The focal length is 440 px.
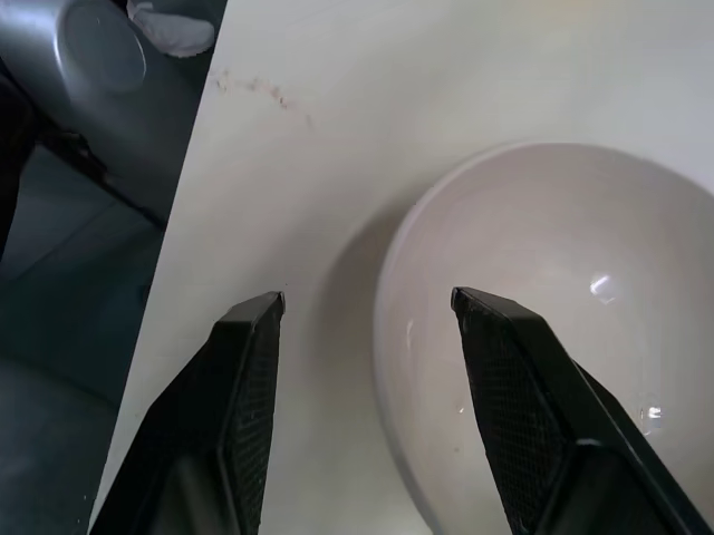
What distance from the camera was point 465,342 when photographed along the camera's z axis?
9.8 centimetres

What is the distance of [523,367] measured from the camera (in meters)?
0.068

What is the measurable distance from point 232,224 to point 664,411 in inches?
6.81

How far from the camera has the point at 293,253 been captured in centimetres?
17.8

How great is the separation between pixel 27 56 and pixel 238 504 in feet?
1.118

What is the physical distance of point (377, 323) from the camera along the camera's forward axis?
112 millimetres

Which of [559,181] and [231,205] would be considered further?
[231,205]

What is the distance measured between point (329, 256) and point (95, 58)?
0.248m

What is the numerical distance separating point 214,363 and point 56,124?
342mm

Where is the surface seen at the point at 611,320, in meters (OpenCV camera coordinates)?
(0.094, 0.019, 0.157)

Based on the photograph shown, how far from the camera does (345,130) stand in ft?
0.675

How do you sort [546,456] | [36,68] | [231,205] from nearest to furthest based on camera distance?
[546,456] → [231,205] → [36,68]

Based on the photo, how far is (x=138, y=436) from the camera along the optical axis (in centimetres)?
6.0

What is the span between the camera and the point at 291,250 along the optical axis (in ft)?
0.584

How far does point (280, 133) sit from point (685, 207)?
0.159 meters

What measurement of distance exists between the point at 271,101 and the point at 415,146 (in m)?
0.071

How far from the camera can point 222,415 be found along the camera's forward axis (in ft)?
0.201

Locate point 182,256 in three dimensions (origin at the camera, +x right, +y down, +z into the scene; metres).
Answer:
(-0.066, -0.004, 0.172)

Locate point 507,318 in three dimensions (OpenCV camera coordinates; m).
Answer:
(0.027, 0.009, 0.077)

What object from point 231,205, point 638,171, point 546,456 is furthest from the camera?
point 231,205

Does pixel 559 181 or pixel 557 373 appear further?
pixel 559 181

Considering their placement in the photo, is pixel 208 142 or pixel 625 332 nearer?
pixel 625 332

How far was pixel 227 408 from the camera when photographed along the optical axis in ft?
0.204
